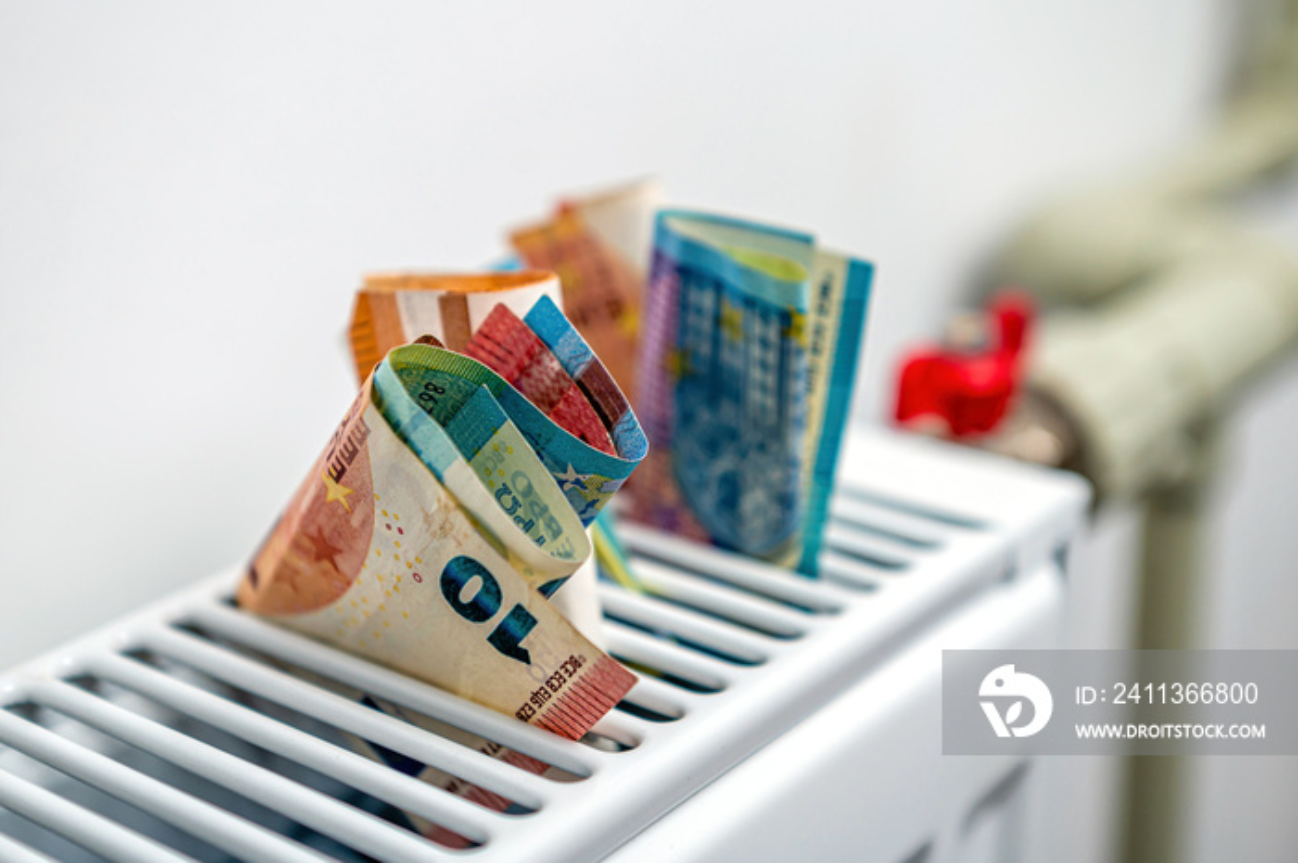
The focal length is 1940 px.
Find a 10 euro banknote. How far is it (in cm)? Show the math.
Pixel: (453, 540)
Endpoints: (353, 407), (586, 730)
Apparent size = √((586 - 353)² + (730 - 407)²) = 398 px
True size ≈ 7.7 cm
Distance from the camera = focal length · true size / apparent size = 1940 · 7.7 / 398 = 37.5 cm
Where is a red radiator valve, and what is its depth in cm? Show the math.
Pixel: (968, 372)
Endpoints: (916, 425), (1031, 303)
Apparent size = √((1031 - 916)² + (425 - 303)²) = 168 px
True size ≈ 5.0 cm
Distance from the camera = focal length · true size / apparent size = 1940 · 5.0 / 168 = 57.7 cm
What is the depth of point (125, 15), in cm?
43.3
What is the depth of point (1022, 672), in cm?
45.2
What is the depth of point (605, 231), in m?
0.47
